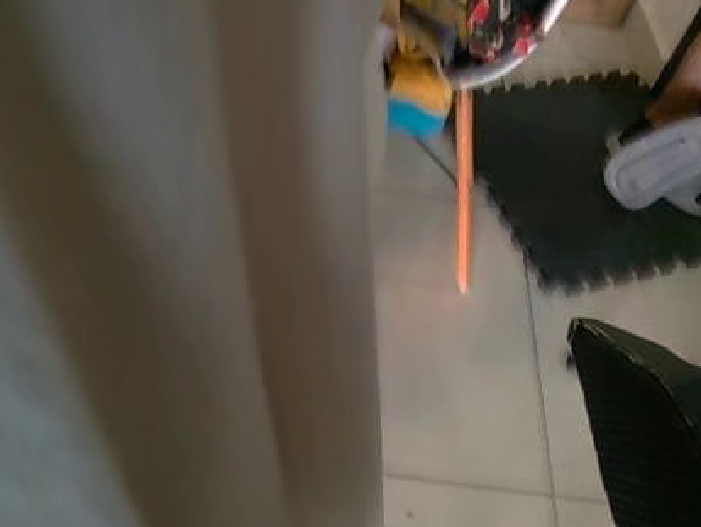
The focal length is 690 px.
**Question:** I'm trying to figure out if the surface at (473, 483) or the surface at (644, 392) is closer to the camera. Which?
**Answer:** The surface at (644, 392)

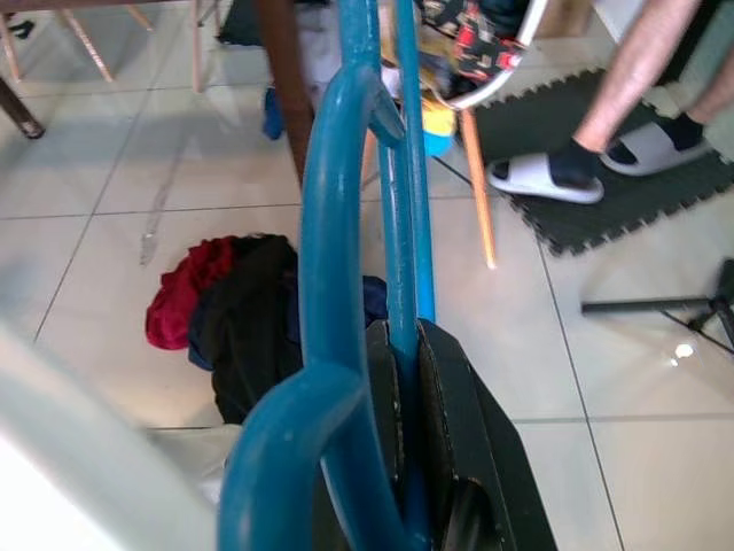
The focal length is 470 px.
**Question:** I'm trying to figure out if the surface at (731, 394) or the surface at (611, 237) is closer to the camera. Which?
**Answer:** The surface at (731, 394)

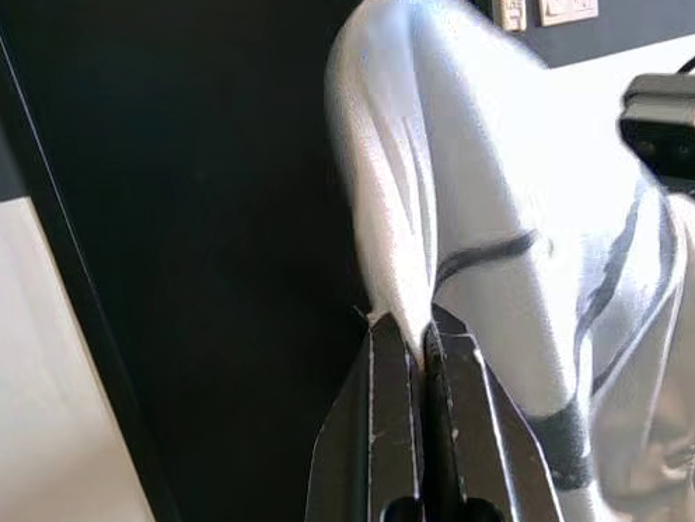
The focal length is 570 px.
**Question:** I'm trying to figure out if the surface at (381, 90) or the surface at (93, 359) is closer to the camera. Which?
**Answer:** The surface at (381, 90)

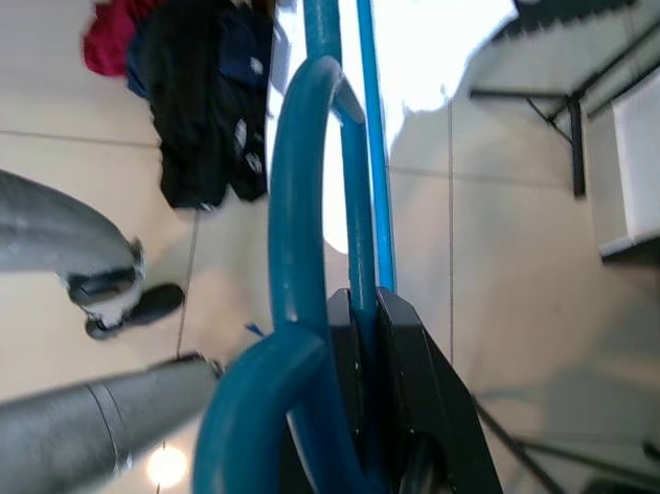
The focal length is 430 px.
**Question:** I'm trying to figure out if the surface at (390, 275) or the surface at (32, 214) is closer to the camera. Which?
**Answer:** The surface at (390, 275)

